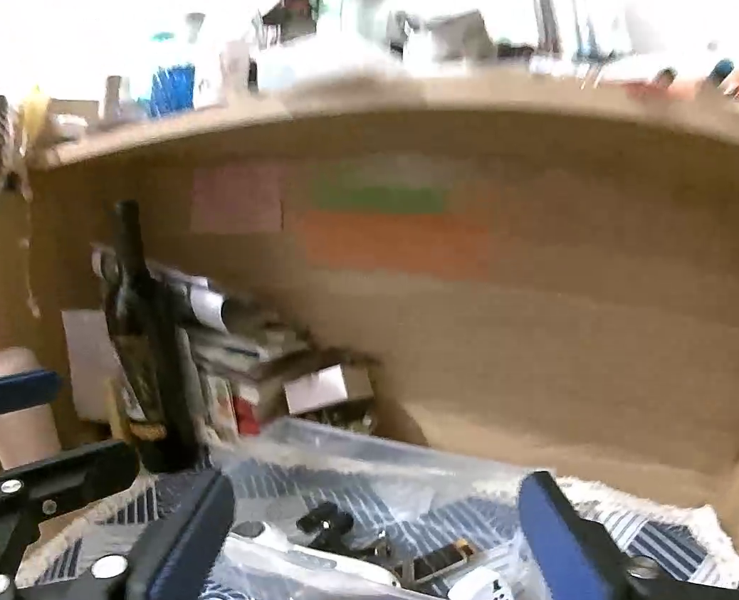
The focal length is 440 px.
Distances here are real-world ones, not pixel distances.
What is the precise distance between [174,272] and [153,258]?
221 millimetres

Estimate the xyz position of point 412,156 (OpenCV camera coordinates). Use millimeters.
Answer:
(42, -145, 423)

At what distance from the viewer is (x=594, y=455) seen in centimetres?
40.1

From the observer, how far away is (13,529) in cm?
7.3

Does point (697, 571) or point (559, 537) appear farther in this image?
point (697, 571)

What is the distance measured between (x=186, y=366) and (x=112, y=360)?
0.121m

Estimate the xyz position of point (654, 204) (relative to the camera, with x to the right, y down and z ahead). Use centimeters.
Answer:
(25.5, -9.6, 33.3)

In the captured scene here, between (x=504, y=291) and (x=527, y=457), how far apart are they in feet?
0.603

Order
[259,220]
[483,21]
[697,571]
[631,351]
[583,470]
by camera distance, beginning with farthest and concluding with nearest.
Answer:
[259,220], [583,470], [631,351], [697,571], [483,21]

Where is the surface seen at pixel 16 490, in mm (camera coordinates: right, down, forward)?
(-99, 47, 84)

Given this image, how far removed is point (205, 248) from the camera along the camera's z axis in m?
0.558

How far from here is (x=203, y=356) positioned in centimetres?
42.9

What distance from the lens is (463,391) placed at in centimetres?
45.2

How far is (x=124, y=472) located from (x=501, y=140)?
0.303 m

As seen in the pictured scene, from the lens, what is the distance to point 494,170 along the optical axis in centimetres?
39.3

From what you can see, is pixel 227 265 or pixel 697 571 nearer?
pixel 697 571

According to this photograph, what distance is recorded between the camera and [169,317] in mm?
416

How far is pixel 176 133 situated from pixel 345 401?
30.5 cm

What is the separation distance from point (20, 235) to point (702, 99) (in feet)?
1.948

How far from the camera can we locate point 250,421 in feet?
1.463

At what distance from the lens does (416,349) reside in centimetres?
46.6

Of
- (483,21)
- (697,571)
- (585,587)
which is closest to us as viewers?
(585,587)

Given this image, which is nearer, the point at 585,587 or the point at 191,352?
the point at 585,587
